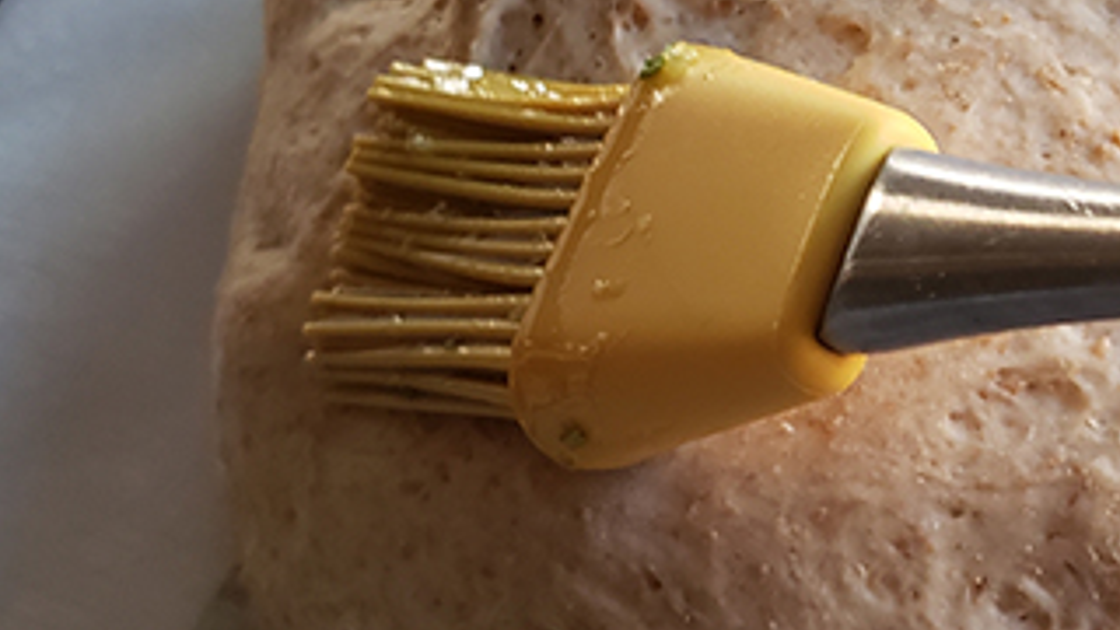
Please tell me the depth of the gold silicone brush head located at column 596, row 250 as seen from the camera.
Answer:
31.5 cm
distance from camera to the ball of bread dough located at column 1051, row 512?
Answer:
33.2 cm
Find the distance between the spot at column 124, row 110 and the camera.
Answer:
45.8 cm
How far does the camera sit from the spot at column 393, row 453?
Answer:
35.4 cm
